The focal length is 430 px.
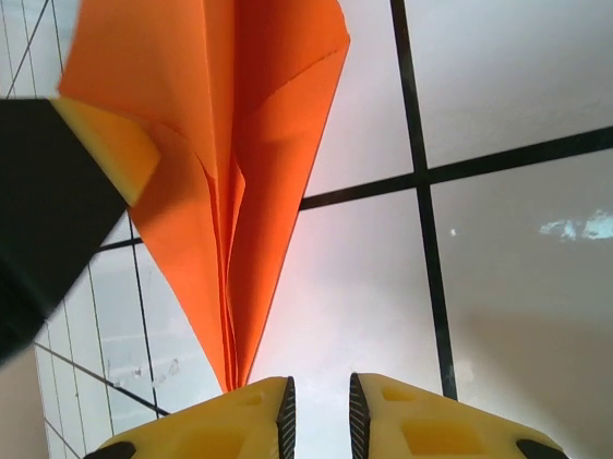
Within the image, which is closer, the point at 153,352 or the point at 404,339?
the point at 404,339

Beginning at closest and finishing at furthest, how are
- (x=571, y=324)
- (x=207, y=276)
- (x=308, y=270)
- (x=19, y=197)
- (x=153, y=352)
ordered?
(x=571, y=324) < (x=19, y=197) < (x=308, y=270) < (x=207, y=276) < (x=153, y=352)

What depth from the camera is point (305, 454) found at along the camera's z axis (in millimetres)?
149

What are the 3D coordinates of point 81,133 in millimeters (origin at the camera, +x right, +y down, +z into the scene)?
(-62, -26, 119)

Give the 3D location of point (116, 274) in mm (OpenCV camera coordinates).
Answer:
(-125, 29, 283)

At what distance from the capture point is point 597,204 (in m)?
0.077

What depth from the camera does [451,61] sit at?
96 mm

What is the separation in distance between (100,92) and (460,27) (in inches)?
5.30

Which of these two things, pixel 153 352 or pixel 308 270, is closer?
pixel 308 270

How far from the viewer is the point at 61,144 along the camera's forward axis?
0.378 ft

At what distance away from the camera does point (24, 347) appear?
107 millimetres

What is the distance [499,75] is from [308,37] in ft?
0.190

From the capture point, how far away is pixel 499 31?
0.088 m

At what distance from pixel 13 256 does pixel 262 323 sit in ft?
0.273

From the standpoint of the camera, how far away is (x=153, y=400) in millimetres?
257

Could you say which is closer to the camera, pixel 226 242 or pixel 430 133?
pixel 430 133

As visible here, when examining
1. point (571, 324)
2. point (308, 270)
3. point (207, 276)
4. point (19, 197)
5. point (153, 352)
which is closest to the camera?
point (571, 324)

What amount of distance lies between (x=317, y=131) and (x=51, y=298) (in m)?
0.084

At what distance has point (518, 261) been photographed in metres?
0.089

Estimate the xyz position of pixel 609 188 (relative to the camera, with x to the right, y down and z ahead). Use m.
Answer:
(0.054, -0.007, 0.076)

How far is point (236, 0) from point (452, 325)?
11.4 cm

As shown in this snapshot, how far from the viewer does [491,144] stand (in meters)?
0.091

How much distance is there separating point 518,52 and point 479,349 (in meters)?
0.064
